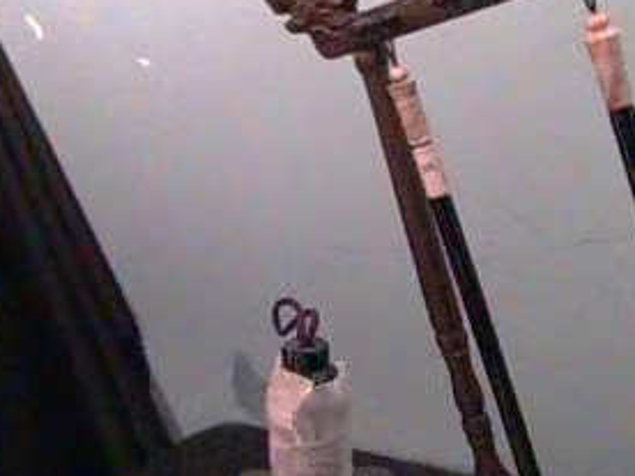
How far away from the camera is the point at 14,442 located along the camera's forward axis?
0.97m

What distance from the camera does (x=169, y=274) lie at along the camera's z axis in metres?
0.92

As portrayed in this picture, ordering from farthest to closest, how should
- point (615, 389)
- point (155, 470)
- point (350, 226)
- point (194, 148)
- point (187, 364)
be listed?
1. point (187, 364)
2. point (155, 470)
3. point (194, 148)
4. point (350, 226)
5. point (615, 389)

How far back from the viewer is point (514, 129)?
52.6 centimetres

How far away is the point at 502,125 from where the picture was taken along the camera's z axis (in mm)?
530

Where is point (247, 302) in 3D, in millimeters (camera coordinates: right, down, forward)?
(-65, 58, 827)

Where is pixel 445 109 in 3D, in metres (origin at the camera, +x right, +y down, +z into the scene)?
(0.077, -0.079, 0.558)

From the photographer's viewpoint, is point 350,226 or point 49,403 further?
point 49,403

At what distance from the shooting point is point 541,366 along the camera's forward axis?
58.9 centimetres

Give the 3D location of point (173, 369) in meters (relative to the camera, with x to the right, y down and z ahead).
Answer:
(-0.160, 0.145, 1.003)

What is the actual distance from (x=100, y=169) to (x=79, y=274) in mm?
141

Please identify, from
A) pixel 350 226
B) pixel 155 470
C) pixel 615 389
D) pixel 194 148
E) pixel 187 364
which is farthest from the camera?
pixel 187 364

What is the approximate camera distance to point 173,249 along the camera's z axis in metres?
0.89

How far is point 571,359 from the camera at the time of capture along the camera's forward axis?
567mm

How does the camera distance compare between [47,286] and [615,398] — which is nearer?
[615,398]

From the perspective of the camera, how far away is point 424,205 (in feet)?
1.19

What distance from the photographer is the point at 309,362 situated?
0.14 m

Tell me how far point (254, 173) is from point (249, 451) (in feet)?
0.91

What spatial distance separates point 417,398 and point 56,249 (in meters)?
0.48

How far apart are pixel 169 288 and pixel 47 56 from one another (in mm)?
271

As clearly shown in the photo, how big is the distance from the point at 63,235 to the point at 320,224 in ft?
1.36

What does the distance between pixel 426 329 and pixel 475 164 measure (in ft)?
0.49

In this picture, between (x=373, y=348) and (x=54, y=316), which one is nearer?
(x=373, y=348)
